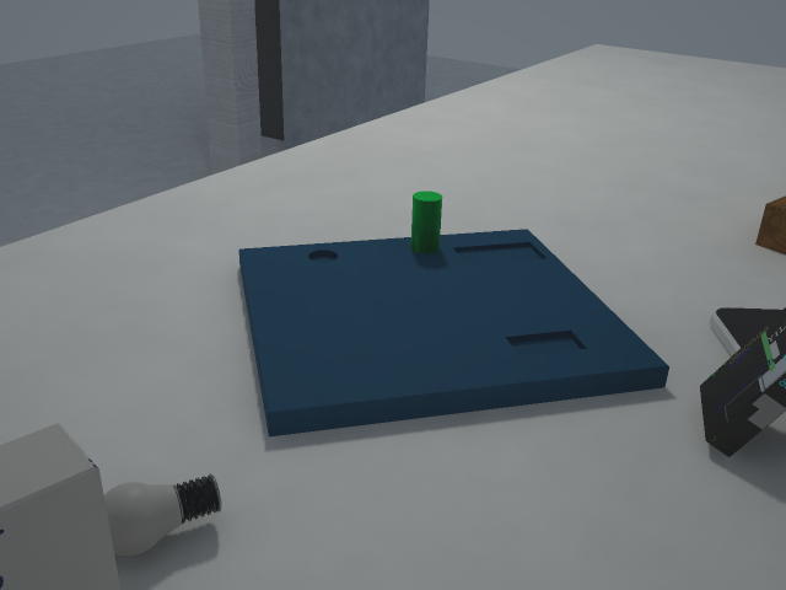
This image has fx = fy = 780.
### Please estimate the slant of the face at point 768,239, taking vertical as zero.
0 degrees

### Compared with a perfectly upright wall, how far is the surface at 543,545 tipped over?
90 degrees

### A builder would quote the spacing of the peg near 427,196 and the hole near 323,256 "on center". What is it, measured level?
2.4 inches

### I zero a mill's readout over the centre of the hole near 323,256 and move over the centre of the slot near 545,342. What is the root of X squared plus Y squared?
5.8 inches

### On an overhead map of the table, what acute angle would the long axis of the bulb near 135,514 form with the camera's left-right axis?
28 degrees

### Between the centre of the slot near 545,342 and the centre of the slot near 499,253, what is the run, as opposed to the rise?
4.1 inches

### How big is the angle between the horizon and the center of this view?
27 degrees

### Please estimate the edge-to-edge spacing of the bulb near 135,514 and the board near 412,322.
1.7 inches

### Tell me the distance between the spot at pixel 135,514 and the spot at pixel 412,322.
6.8 inches

